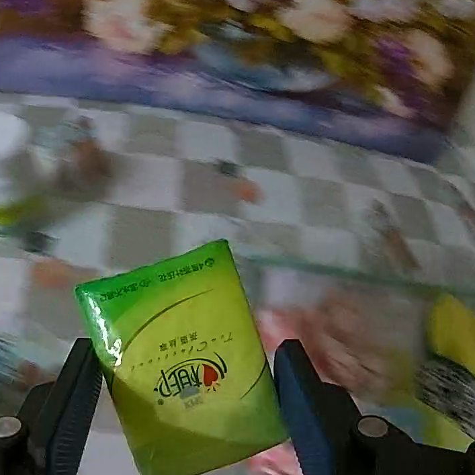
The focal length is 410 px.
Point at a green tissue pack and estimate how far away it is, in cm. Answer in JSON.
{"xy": [173, 332], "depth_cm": 10.8}
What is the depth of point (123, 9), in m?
0.372
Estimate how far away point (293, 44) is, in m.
0.398
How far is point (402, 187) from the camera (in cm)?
45.3
